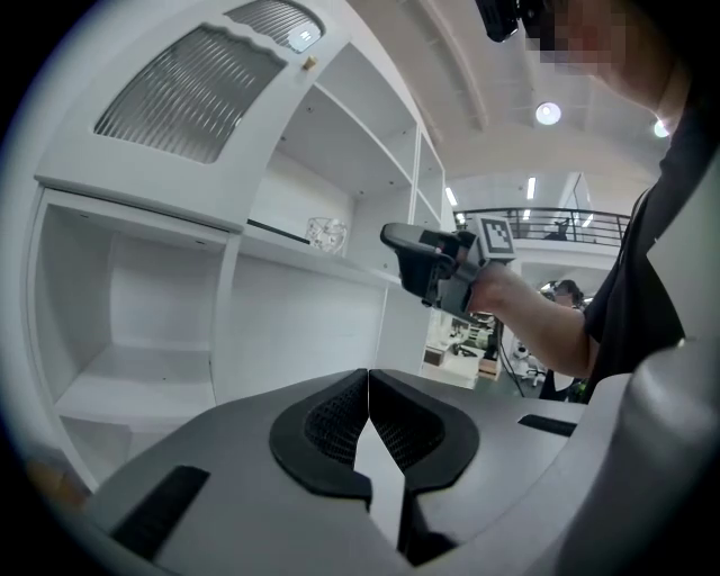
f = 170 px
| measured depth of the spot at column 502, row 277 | 19.4 cm |
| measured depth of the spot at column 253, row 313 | 40.6 cm |
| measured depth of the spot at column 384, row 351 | 79.5 cm |
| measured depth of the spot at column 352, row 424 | 8.5 cm |
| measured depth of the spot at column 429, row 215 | 63.9 cm |
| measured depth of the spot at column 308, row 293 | 53.2 cm |
